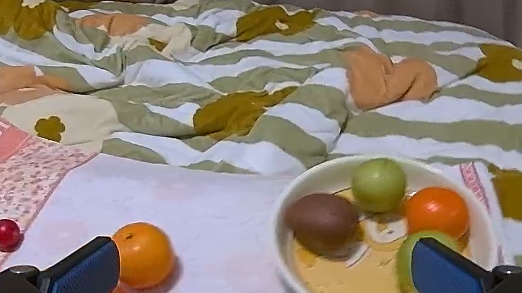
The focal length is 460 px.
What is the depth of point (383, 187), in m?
0.407
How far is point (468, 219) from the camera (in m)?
0.370
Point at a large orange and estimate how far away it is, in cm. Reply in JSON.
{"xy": [148, 258], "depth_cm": 35.5}
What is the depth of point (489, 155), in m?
0.776
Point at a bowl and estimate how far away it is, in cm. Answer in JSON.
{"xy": [329, 177], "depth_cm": 44.8}
